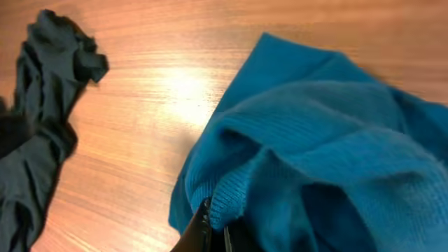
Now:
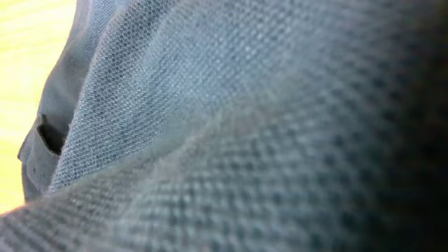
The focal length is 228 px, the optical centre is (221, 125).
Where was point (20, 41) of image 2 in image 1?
[147, 93]
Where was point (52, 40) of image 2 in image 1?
[179, 97]
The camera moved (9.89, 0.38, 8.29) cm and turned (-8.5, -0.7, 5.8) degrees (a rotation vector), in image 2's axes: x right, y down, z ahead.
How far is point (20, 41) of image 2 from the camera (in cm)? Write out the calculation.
Same point in image 1: (147, 93)
Lens distortion: small
Without the rotation = (147, 93) rotated by (8.5, 0.7, -5.8) degrees = (143, 66)
Shift in x = 143 − 20 = 123 px
Pixels from centre = 143 − 221 = -78 px
Depth = (focal length × move right − pixels from centre × move ahead) ÷ shift = (228 × 9.89 − (-78) × 8.29) ÷ 123 = (2254.92 − (-646.62)) ÷ 123 = 2901.54 ÷ 123 = 23.6 cm
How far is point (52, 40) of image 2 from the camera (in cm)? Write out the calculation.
Same point in image 1: (179, 97)
Lens distortion: small
Without the rotation = (179, 97) rotated by (8.5, 0.7, -5.8) degrees = (176, 66)
Shift in x = 176 − 52 = 124 px
Pixels from centre = 176 − 221 = -45 px
Depth = (focal length × move right − pixels from centre × move ahead) ÷ shift = (228 × 9.89 − (-45) × 8.29) ÷ 124 = (2254.92 − (-373.05)) ÷ 124 = 2627.97 ÷ 124 = 21.2 cm
